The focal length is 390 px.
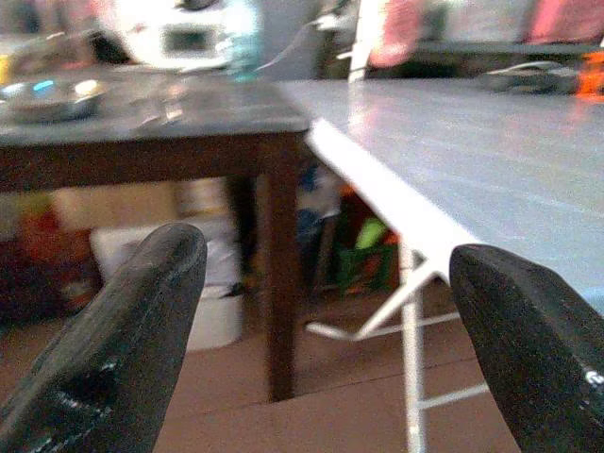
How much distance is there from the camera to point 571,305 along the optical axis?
2.67 inches

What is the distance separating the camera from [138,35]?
83.5cm

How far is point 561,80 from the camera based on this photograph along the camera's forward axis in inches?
31.68

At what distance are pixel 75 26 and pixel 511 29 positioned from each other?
3.368 ft

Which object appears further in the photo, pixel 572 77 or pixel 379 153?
pixel 572 77

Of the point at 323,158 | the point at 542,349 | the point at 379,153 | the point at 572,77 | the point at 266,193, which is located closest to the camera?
the point at 542,349

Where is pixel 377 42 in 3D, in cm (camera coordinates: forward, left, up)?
(79.1, -15.1, 38.0)

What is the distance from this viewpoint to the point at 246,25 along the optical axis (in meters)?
0.77

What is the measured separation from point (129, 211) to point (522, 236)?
99.4 centimetres

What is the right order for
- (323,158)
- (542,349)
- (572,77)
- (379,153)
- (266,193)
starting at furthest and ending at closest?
(572,77) → (266,193) → (323,158) → (379,153) → (542,349)

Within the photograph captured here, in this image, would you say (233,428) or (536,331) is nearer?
(536,331)

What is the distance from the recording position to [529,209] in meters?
0.31

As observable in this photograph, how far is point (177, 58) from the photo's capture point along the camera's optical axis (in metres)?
0.83

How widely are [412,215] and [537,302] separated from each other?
0.831ft

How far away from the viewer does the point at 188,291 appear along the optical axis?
0.09 meters

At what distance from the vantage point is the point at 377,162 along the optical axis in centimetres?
39.8

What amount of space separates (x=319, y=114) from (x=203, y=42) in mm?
436

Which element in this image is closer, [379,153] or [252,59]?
[379,153]

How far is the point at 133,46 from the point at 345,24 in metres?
0.49

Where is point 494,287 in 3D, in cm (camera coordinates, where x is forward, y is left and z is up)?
(8.2, -4.0, -1.3)

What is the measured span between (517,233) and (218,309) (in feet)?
2.64

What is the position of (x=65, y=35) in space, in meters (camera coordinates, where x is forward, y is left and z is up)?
(0.881, 0.554, 0.441)

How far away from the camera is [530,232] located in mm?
282
